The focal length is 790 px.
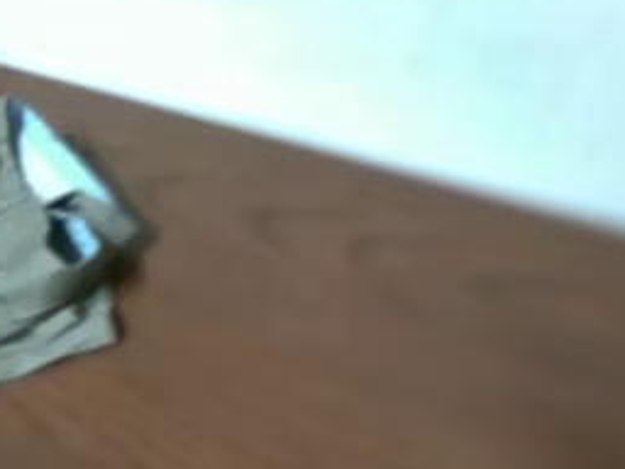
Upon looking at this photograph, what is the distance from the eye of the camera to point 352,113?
0.70 m

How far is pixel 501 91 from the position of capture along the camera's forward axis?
0.62m

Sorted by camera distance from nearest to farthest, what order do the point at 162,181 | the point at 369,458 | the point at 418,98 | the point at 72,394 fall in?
the point at 369,458, the point at 72,394, the point at 418,98, the point at 162,181

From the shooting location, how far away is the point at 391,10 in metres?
0.62

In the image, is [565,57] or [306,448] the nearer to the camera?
[306,448]

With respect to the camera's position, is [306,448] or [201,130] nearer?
[306,448]

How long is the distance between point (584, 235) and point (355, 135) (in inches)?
8.58

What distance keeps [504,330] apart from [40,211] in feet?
1.19

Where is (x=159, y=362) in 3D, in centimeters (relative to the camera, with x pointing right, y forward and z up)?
(-11.1, 58.3, -9.5)

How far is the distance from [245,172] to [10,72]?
32.3 centimetres

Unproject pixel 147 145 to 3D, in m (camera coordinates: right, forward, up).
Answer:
(-0.156, 0.770, 0.084)

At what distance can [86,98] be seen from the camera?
830mm

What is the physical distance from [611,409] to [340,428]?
186 millimetres

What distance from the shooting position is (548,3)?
553 millimetres

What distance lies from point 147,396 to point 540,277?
12.28 inches

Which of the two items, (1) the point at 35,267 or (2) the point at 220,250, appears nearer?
(1) the point at 35,267

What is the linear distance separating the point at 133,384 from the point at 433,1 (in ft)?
1.17

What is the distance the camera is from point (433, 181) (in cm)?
70.5

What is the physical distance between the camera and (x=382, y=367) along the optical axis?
565 mm

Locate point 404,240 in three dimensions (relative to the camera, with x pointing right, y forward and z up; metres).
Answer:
(0.076, 0.655, -0.006)

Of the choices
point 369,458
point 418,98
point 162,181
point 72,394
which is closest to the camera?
point 369,458

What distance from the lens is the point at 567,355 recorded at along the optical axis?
1.841ft

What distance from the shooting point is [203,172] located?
0.73 meters
